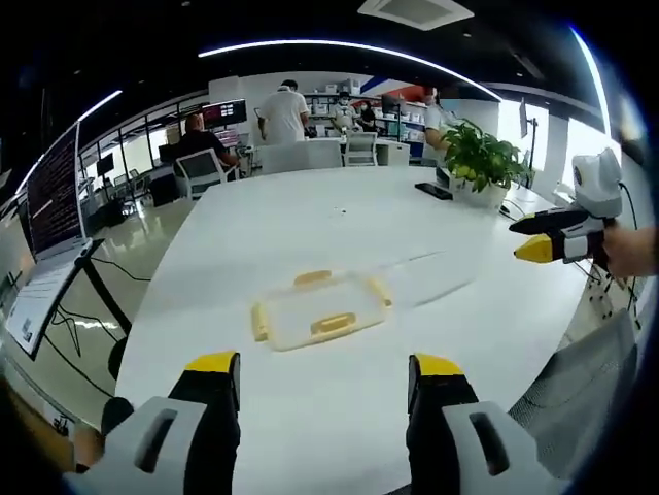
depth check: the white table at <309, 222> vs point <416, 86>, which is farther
point <416, 86>

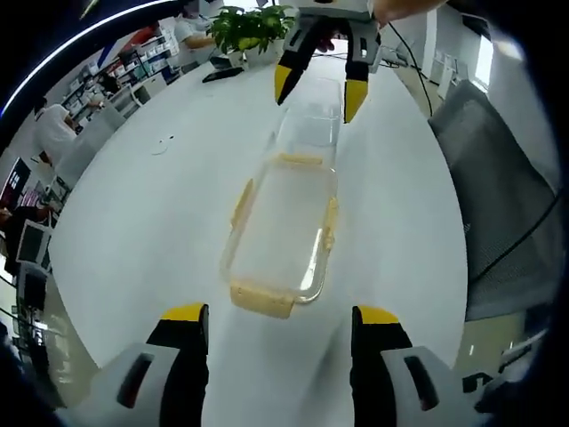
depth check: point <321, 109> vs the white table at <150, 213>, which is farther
point <321, 109>

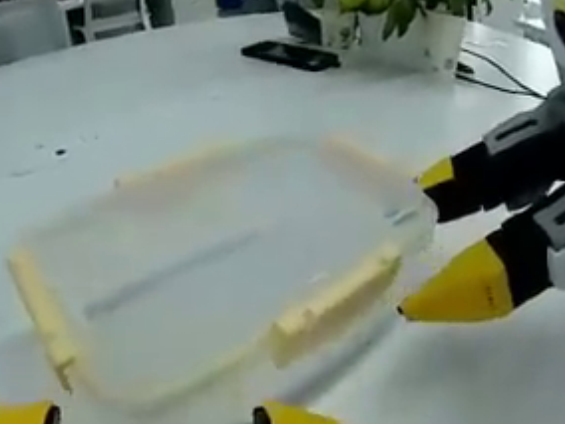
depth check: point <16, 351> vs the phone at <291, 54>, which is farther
phone at <291, 54>

